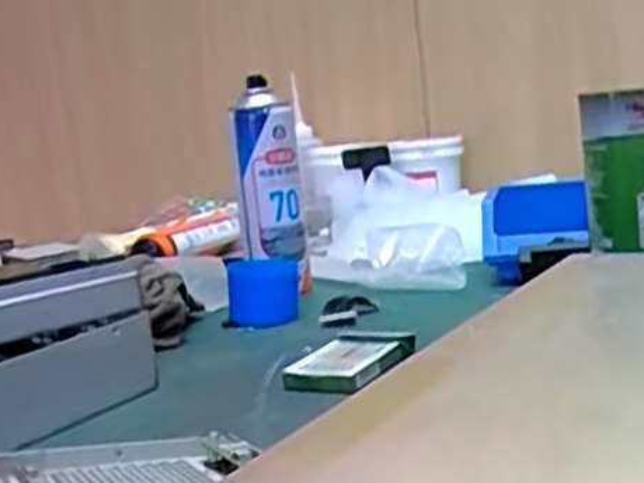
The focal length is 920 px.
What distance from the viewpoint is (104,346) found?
62.0cm

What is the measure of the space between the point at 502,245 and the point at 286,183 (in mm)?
220

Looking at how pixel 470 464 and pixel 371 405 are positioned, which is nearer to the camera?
pixel 470 464

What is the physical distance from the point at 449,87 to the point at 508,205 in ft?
1.939

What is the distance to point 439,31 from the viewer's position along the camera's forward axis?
4.811 feet

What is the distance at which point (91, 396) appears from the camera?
615 millimetres

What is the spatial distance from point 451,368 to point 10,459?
23.2 cm

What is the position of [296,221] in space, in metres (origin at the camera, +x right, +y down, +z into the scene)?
(-0.025, -0.020, 0.911)

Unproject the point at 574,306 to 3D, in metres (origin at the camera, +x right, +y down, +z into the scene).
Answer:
(0.115, 0.030, 0.416)

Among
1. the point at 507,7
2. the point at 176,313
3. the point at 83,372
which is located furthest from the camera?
the point at 507,7

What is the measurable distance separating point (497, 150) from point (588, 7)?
26.6cm

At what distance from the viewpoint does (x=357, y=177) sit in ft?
4.670

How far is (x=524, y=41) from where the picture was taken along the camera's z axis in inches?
55.54

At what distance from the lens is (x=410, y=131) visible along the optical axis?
60.16 inches

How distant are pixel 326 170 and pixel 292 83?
230mm

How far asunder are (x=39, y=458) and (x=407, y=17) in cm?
114.1

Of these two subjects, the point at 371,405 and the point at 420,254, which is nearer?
the point at 371,405

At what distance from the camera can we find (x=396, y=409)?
0.314m

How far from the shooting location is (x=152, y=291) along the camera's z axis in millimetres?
803

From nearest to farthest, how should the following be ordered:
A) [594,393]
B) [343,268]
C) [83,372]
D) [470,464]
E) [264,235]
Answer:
1. [470,464]
2. [594,393]
3. [83,372]
4. [264,235]
5. [343,268]

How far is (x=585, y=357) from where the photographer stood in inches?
13.47

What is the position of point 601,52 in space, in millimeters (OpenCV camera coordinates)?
(418, -283, 1361)

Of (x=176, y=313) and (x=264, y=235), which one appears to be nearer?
(x=176, y=313)
